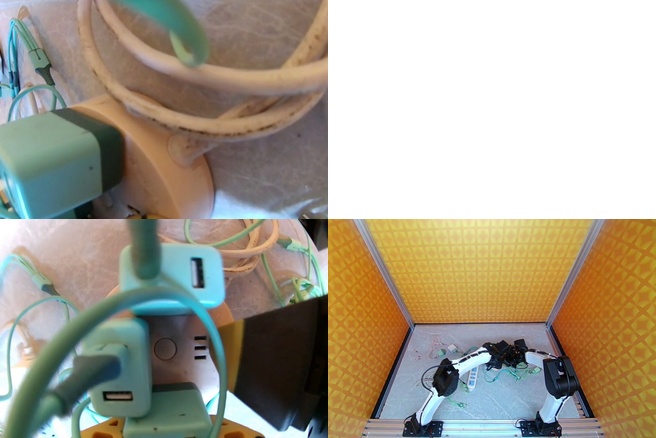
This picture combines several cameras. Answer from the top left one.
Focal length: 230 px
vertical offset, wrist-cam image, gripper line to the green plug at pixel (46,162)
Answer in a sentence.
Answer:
Viewed through the wrist-mounted camera, the green plug at pixel (46,162) is displaced vertically from the gripper's boresight by 3.9 cm up.
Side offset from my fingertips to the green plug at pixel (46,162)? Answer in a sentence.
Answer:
Centering the tool tip on the green plug at pixel (46,162) calls for a sideways translation of 3.3 cm left.
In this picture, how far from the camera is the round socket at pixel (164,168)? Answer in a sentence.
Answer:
The camera is separated from the round socket at pixel (164,168) by 8.0 cm.
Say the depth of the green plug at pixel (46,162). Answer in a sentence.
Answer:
Seen from the camera, the green plug at pixel (46,162) lies at a depth of 6.3 cm.
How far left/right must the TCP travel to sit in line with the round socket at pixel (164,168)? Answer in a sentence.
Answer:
The left/right gap between the gripper fingers and the round socket at pixel (164,168) measures 0.4 cm right.
